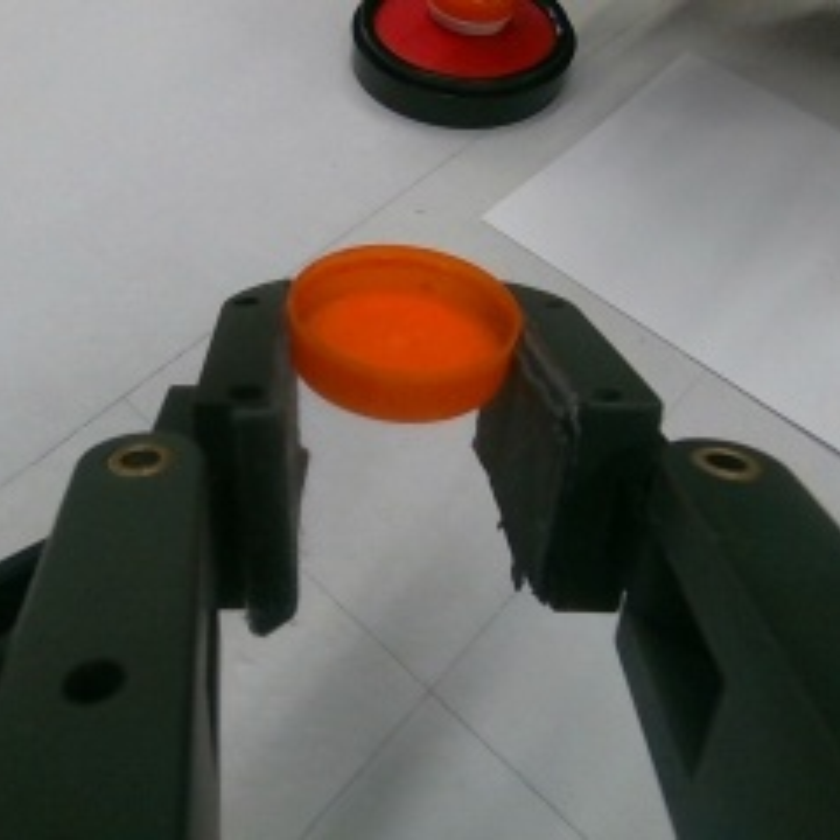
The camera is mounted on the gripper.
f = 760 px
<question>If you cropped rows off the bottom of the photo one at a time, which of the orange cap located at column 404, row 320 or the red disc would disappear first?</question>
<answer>the orange cap</answer>
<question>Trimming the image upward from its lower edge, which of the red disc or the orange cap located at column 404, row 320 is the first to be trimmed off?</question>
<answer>the orange cap</answer>
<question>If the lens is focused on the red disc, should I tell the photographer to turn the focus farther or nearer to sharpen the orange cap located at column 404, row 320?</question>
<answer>nearer</answer>
